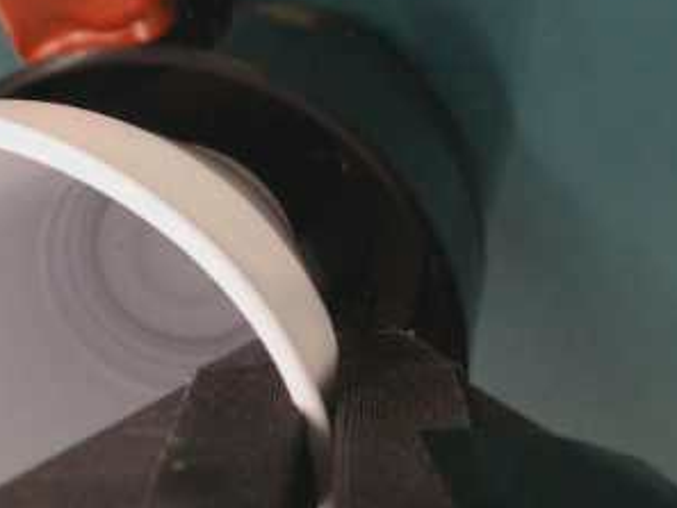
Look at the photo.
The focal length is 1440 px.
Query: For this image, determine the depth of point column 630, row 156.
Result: Approximately 0.217 m
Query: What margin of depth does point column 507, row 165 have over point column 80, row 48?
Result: Approximately 0.061 m
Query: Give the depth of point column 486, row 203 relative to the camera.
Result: Approximately 0.221 m
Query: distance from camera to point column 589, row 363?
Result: Approximately 0.227 m
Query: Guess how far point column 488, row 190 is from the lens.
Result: Approximately 0.221 m
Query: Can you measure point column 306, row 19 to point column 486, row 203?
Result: Approximately 0.040 m
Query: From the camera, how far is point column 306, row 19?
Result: Approximately 0.206 m
